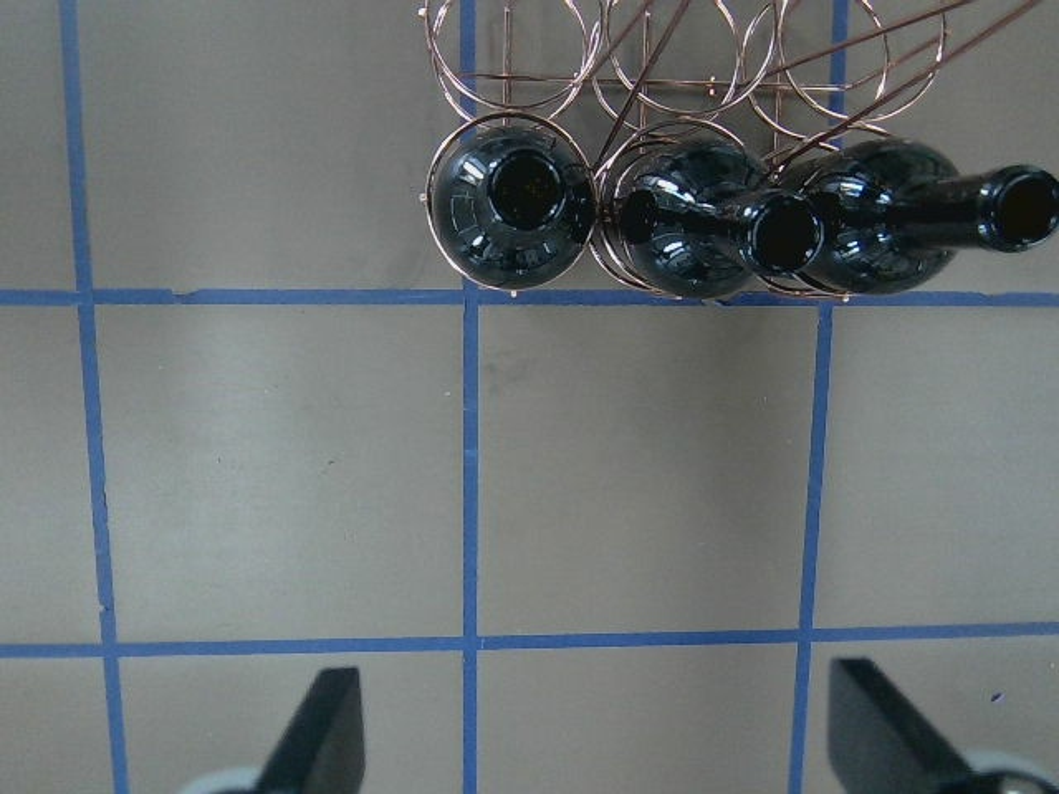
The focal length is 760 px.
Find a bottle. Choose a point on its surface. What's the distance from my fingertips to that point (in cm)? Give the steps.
Where the fingertips would meet: pixel (591, 679), depth ~ 16.0 cm
Bottle: pixel (896, 205), depth ~ 32.4 cm
Ahead = object depth - fingertip depth = 32.4 - 16.0 = 16.4 cm
Right of the fingertips ~ 14.1 cm
Down from the fingertips ~ -13.9 cm
Distance = sqrt(ahead**2 + right**2 + down**2) = sqrt(16.4**2 + 14.1**2 + (-13.9)**2) = 25.7 cm
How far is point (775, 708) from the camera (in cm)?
55.2
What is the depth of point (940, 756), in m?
0.111
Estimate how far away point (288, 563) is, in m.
0.516
